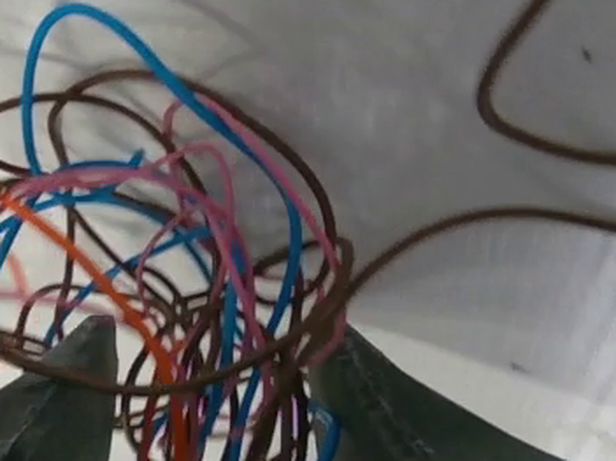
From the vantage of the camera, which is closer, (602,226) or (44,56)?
(602,226)

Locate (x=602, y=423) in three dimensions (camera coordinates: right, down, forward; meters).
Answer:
(0.055, 0.037, 0.151)

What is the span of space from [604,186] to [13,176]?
0.409 ft

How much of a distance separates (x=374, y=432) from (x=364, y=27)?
0.05 metres

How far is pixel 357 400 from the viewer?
0.329ft

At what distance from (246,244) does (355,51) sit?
0.175ft

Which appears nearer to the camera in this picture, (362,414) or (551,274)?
(362,414)

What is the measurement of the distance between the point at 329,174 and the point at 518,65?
0.04 m

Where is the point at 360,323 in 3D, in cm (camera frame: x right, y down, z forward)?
(1.0, 1.9, 16.0)

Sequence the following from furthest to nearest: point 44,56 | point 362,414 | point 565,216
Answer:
1. point 44,56
2. point 565,216
3. point 362,414

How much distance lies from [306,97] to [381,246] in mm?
33

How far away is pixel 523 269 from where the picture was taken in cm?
12.8

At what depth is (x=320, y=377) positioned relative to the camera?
0.445 feet

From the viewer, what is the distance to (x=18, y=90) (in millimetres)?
149

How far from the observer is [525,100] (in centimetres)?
10.5

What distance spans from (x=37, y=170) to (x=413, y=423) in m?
0.11

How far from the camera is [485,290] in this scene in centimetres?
13.6

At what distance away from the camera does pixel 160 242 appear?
0.16 metres

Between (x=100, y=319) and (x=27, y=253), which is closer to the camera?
(x=100, y=319)

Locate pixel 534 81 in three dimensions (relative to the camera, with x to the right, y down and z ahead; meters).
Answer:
(0.029, -0.019, 0.102)

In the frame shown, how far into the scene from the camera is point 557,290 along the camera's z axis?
0.424ft

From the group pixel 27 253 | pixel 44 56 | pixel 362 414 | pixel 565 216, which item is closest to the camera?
pixel 362 414

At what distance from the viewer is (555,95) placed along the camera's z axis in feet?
0.34
